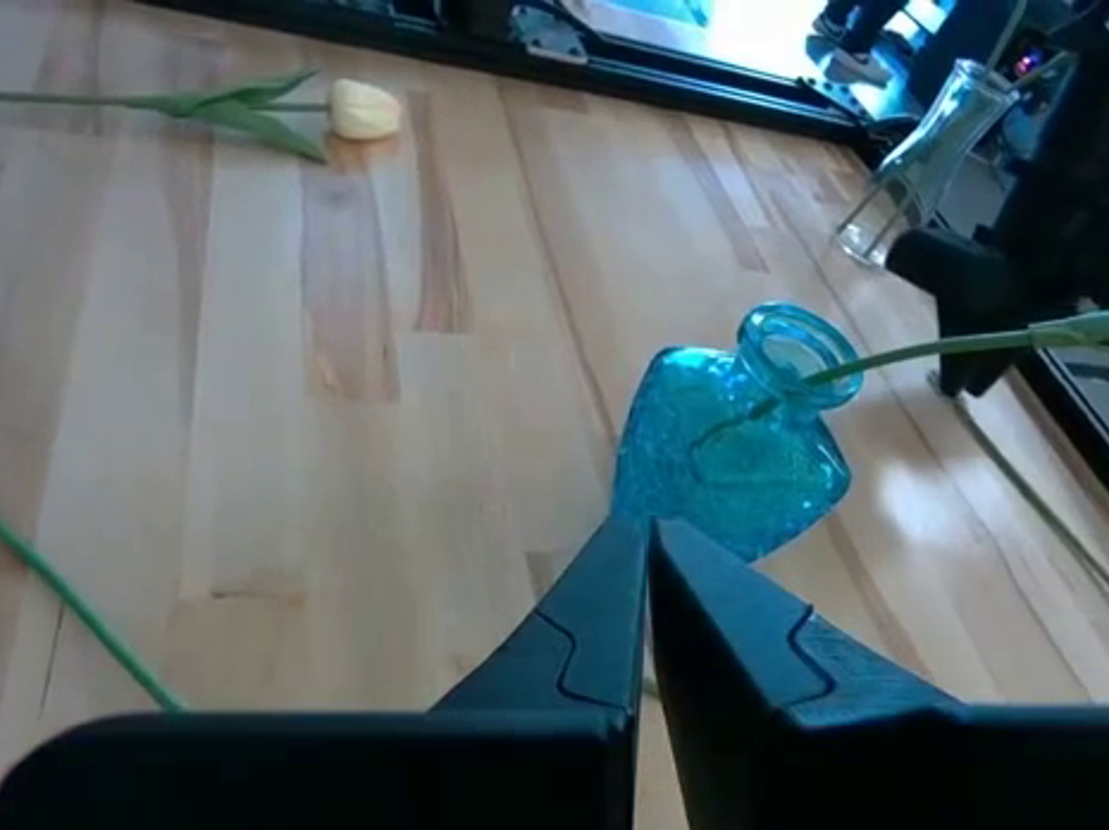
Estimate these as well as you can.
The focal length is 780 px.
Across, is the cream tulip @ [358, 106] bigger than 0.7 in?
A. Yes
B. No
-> A
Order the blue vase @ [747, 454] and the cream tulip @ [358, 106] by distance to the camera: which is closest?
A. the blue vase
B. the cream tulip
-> A
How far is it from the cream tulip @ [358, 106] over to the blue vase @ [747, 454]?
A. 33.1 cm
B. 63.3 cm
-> A
